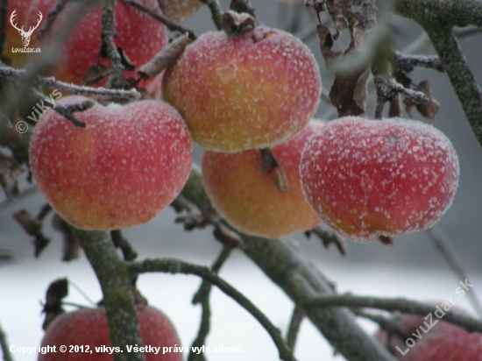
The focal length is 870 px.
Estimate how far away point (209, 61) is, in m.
0.395
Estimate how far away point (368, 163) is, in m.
0.362
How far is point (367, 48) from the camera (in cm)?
35.2
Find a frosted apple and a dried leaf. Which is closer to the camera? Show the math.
Frosted apple: at (110, 163), depth ≈ 37.7 cm
Dried leaf: at (54, 300), depth ≈ 51.3 cm
Depths: 37.7 < 51.3
Answer: frosted apple
